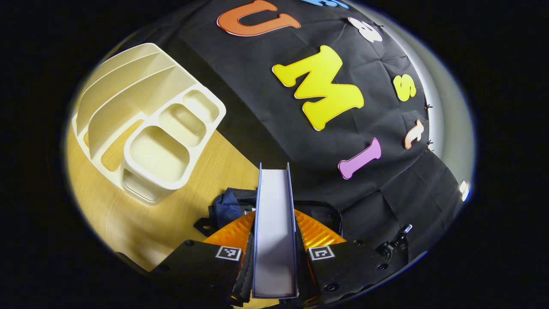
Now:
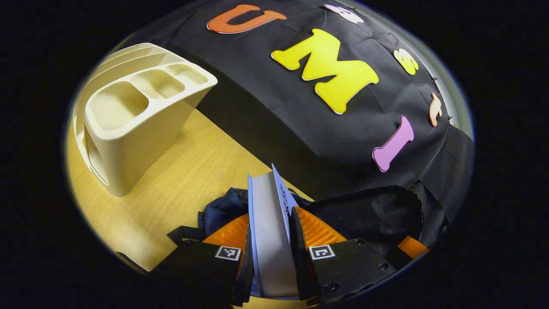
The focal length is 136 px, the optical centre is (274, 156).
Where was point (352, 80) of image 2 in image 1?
[338, 103]
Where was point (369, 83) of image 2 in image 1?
[352, 107]
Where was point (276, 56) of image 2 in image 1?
[276, 70]
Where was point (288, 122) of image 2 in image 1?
[273, 133]
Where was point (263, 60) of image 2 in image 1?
[264, 72]
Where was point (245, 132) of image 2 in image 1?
[236, 136]
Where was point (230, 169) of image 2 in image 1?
[224, 169]
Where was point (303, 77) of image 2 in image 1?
[295, 95]
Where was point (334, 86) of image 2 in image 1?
[320, 107]
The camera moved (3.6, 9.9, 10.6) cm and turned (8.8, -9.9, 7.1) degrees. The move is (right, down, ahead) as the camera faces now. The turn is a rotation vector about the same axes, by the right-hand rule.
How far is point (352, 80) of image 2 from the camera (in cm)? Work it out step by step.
Match in image 1: (338, 103)
Lens distortion: too large to triangulate
Estimated depth ≈ 35.8 cm
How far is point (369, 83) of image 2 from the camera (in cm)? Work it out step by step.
Match in image 1: (352, 107)
Lens distortion: too large to triangulate
Estimated depth ≈ 35.0 cm
